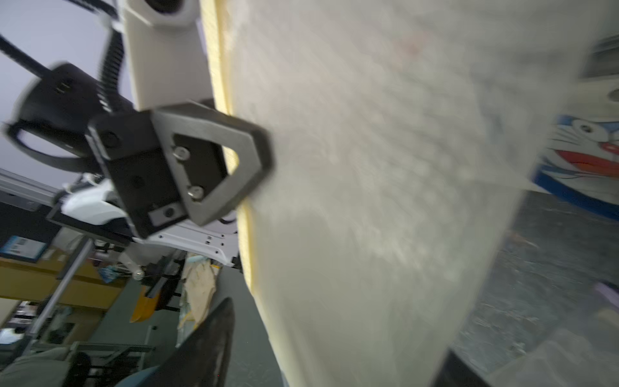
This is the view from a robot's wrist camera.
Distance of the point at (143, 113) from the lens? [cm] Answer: 10.8 centimetres
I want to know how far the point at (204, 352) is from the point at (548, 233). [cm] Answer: 38.9 centimetres
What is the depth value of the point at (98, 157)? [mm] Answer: 104 millimetres
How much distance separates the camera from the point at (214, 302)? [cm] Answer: 75.4 centimetres
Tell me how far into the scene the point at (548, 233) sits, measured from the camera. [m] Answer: 0.272 metres
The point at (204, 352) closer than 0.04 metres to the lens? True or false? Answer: false
